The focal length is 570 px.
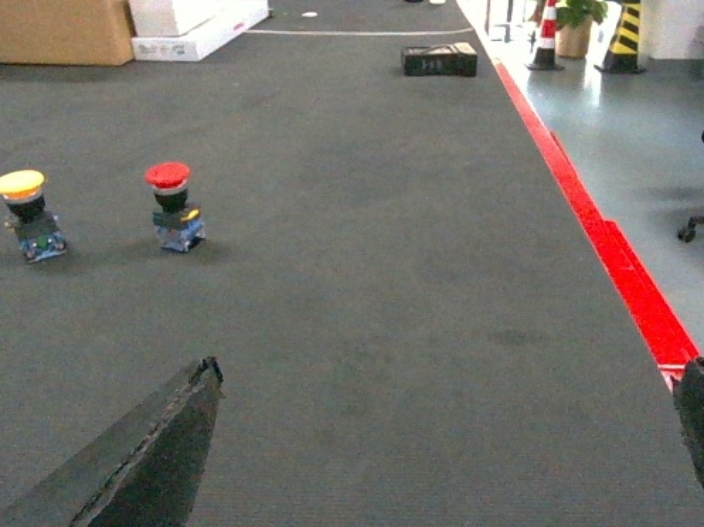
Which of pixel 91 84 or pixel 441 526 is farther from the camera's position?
pixel 91 84

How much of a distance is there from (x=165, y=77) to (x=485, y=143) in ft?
2.136

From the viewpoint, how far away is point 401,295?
1.610 feet

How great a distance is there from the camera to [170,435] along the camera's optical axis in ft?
0.276

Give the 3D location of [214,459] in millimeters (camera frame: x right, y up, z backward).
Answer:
(-83, -119, -356)

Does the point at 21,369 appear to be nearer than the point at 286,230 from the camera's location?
Yes

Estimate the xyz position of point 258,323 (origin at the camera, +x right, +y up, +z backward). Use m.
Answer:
(-0.074, -0.048, -0.463)

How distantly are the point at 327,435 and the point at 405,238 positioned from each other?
0.844 ft

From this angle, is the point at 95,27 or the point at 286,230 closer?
the point at 286,230

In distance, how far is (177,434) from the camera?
0.086 metres

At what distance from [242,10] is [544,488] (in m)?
1.453

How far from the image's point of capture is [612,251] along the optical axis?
1.803 feet

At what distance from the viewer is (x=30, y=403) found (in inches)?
15.75

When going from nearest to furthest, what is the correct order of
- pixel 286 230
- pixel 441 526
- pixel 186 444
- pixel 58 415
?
pixel 186 444 → pixel 441 526 → pixel 58 415 → pixel 286 230

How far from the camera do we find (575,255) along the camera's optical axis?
539 mm

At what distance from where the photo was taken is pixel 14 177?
20.60 inches

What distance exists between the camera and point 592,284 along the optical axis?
49.7 centimetres

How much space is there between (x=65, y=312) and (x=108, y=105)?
590 mm

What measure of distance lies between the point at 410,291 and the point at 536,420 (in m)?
0.166

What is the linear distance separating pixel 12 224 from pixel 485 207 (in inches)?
18.32

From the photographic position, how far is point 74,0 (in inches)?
43.75

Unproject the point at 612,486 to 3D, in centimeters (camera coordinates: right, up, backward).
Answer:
(15.2, -13.1, -32.6)

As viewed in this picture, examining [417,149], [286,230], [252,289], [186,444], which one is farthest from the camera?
[417,149]
